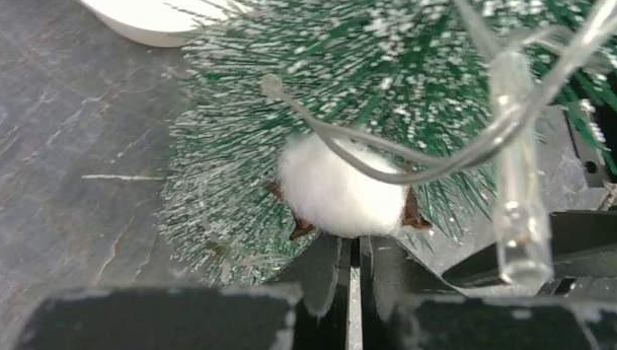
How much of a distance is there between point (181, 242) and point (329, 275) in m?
0.273

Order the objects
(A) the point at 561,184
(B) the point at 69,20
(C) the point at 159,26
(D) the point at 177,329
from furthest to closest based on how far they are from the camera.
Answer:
1. (A) the point at 561,184
2. (B) the point at 69,20
3. (C) the point at 159,26
4. (D) the point at 177,329

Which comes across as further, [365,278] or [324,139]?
[324,139]

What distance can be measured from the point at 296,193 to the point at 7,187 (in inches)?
10.90

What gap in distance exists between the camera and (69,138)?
1.084ft

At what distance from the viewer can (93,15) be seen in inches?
13.82

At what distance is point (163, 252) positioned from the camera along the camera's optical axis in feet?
1.097

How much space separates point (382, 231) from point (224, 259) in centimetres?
25.3

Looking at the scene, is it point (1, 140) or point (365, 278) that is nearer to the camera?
point (365, 278)

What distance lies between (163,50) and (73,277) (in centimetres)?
17.8

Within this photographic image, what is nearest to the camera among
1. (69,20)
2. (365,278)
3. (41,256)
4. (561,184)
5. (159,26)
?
(365,278)

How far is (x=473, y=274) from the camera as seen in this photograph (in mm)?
152

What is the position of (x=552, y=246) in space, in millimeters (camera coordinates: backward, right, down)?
(-148, 87, 26)

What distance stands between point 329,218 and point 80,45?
0.312 meters

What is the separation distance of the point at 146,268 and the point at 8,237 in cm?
8.5

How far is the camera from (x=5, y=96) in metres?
0.324

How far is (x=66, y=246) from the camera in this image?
1.044 feet

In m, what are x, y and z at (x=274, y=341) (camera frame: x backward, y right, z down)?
(-0.033, -0.002, 0.012)

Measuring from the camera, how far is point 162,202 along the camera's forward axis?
13.42 inches

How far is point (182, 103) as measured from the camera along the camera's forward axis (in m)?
0.358

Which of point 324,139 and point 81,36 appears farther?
point 81,36

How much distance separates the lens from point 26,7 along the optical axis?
338 mm

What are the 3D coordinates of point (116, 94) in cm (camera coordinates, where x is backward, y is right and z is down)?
(-34.5, -14.3, -6.0)
